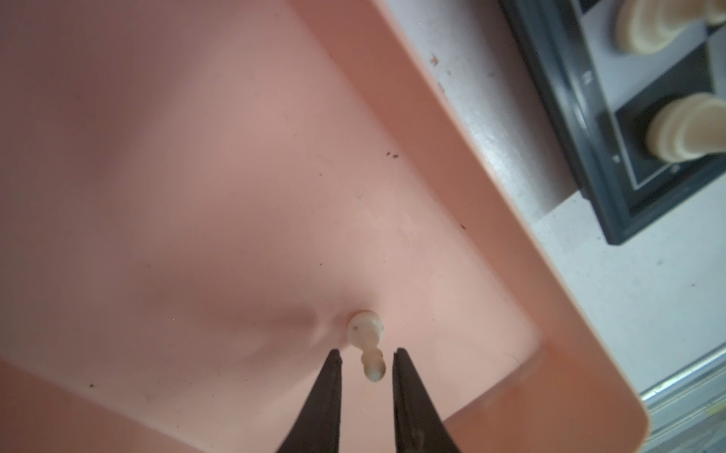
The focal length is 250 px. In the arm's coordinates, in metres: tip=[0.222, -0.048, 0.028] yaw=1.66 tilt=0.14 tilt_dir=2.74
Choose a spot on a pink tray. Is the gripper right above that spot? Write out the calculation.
Pink tray: at (248, 183)
Going straight down, the gripper lands at: (362, 371)
Offset right in the image ≈ -0.036 m
Offset up in the image ≈ 0.064 m
Image right, in the arm's axes = (cos(yaw), sin(yaw)) = (cos(1.66), sin(1.66)) = (-0.089, 0.996)
Image up, in the arm's axes = (-sin(yaw), cos(yaw)) = (-0.996, -0.089)
Move = offset right * image right + offset up * image up = -0.036 * (-0.089, 0.996) + 0.064 * (-0.996, -0.089) = (-0.061, -0.042) m
Goal = tip + move = (0.222, -0.048) + (-0.061, -0.042) = (0.161, -0.090) m
Distance to move = sqrt((-0.061)^2 + (-0.042)^2) = 0.074 m
Lined up (within 0.02 m)? 0.074 >= 0.02, so no
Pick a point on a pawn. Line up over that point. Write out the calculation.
Pawn: at (364, 326)
Going straight down, the gripper lands at: (362, 371)
Offset right in the image ≈ 0.003 m
Offset up in the image ≈ 0.007 m
Image right, in the arm's axes = (cos(yaw), sin(yaw)) = (cos(1.66), sin(1.66)) = (-0.089, 0.996)
Image up, in the arm's axes = (-sin(yaw), cos(yaw)) = (-0.996, -0.089)
Move = offset right * image right + offset up * image up = 0.003 * (-0.089, 0.996) + 0.007 * (-0.996, -0.089) = (-0.007, 0.002) m
Goal = tip + move = (0.222, -0.048) + (-0.007, 0.002) = (0.215, -0.046) m
Distance to move = sqrt((-0.007)^2 + 0.002^2) = 0.007 m
Lined up to begin with (within 0.02 m)? 0.007 < 0.02, so yes
